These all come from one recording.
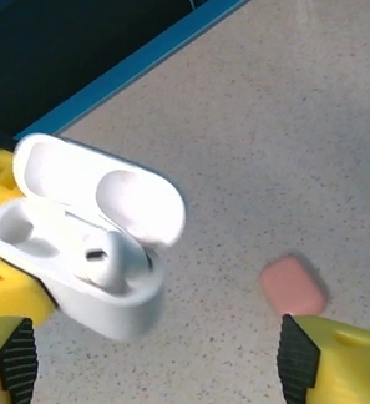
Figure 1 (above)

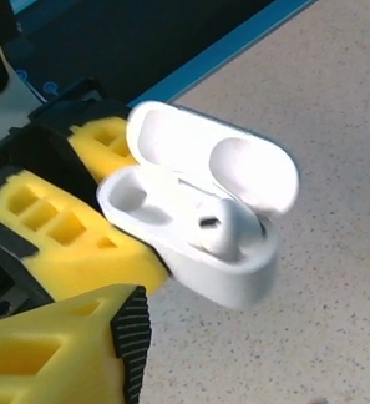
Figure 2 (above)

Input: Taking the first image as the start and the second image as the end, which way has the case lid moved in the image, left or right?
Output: Right
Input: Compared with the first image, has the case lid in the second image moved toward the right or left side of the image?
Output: Right
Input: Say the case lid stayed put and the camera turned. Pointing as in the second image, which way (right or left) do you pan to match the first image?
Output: Right
